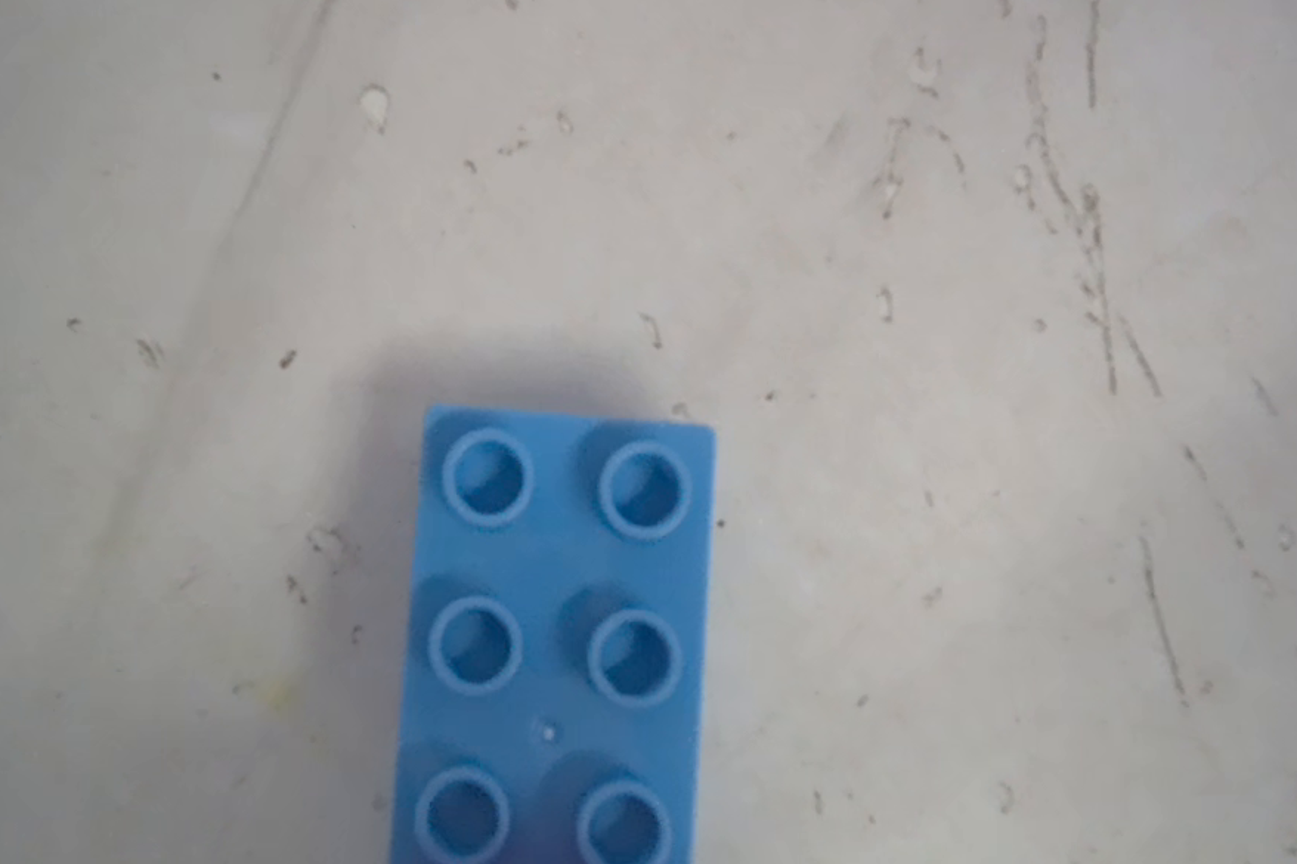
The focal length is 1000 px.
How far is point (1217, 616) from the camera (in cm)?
12.2
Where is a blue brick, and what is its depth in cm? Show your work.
Pixel: (548, 724)
Opposite edges: (406, 654), (701, 674)
Size in pixels = √((701 - 406)² + (674 - 654)²) = 296 px
True size ≈ 3.0 cm
Depth = focal length · true size / size in pixels = 1000 · 3.0 / 296 = 10.1 cm
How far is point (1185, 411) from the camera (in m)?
0.12
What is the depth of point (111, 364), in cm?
12.6
